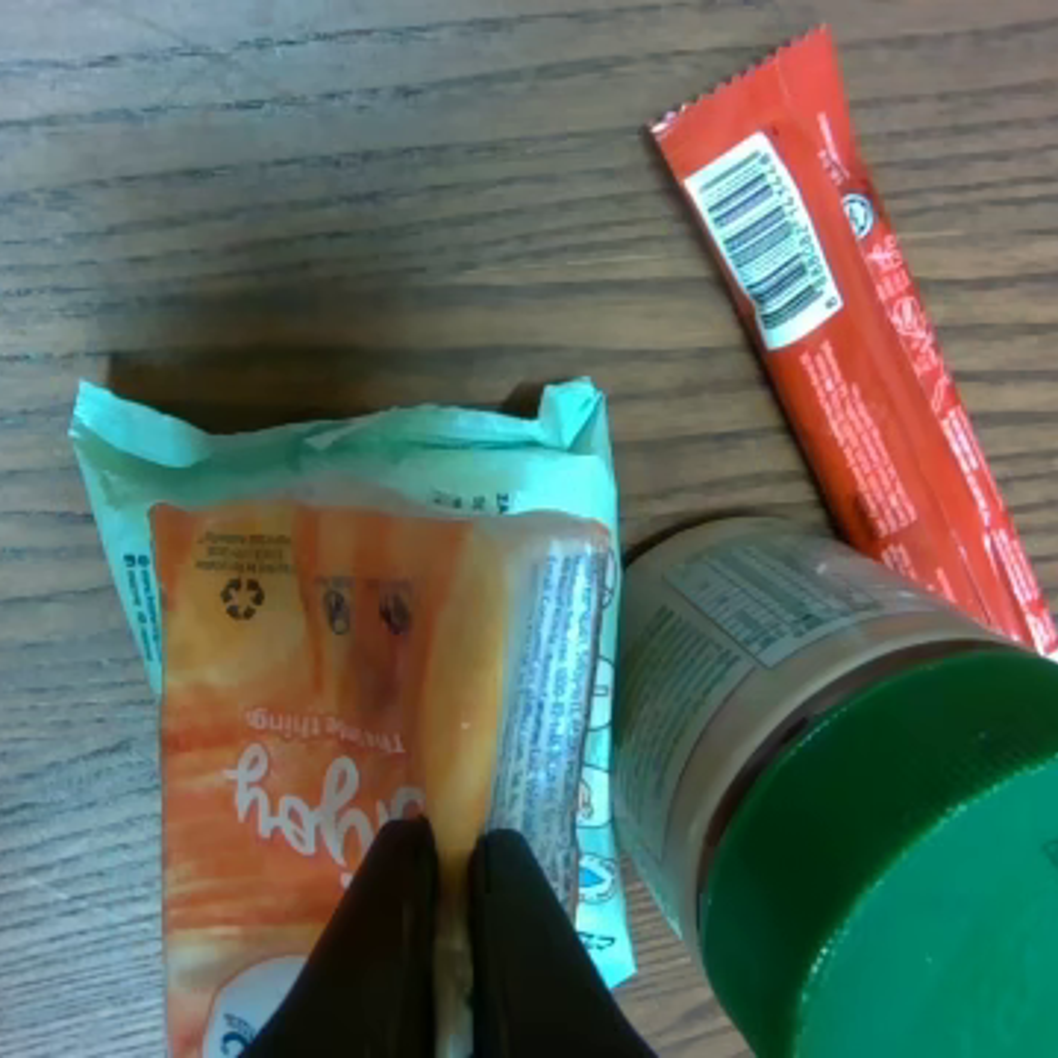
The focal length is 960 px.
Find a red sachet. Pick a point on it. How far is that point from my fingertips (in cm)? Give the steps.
Where the fingertips would meet: at (463, 875), depth ≈ 9.5 cm
Red sachet: at (756, 145), depth ≈ 15.0 cm
Forward = object depth - fingertip depth = 15.0 - 9.5 = 5.5 cm
Right of the fingertips ≈ 4.6 cm
Down from the fingertips ≈ -9.5 cm
Straight-line distance = sqrt(forward^2 + right^2 + down^2) = sqrt(5.5^2 + 4.6^2 + (-9.5)^2) = 11.9 cm
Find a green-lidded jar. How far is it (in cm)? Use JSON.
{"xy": [959, 868], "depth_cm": 10.4}
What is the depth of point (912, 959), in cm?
10.6
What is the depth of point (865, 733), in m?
0.12
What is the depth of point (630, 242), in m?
0.16
